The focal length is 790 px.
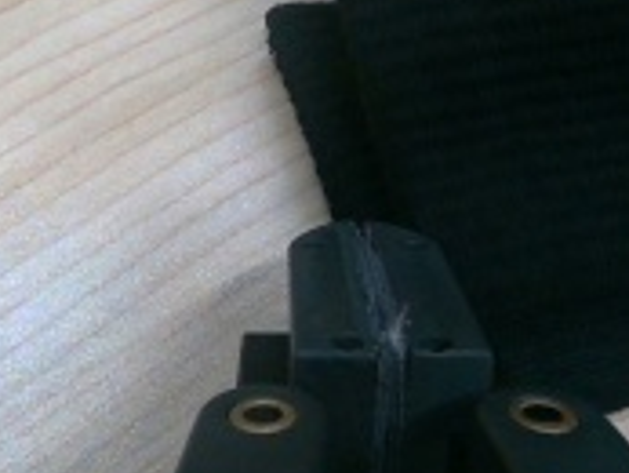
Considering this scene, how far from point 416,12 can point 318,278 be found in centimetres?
3.6

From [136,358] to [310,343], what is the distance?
0.139ft

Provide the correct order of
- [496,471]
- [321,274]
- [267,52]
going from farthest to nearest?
[267,52] → [321,274] → [496,471]

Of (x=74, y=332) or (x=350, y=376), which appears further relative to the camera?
(x=74, y=332)

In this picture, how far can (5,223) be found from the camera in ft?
0.386

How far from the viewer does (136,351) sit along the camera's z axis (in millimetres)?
111

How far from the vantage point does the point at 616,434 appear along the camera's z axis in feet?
0.229

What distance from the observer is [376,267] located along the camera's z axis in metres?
0.090

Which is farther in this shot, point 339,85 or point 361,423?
point 339,85

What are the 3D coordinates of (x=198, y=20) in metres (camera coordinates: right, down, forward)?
(-0.020, -0.037, 0.137)

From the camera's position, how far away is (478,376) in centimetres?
7.6

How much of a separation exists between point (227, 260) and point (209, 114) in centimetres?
2.6

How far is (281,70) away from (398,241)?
0.155 feet

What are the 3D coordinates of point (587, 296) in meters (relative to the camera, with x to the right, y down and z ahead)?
(0.035, 0.008, 0.104)

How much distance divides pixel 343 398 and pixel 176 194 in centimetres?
5.7

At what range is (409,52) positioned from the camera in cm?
10.0

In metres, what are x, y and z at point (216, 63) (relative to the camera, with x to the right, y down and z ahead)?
(-0.017, -0.029, 0.133)

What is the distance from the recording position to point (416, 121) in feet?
0.332

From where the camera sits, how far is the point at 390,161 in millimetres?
104

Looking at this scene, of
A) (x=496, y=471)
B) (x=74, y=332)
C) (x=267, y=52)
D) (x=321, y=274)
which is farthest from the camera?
(x=267, y=52)

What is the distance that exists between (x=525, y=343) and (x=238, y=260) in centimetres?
4.3

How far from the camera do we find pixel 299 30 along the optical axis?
133 mm

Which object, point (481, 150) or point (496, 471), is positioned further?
point (481, 150)
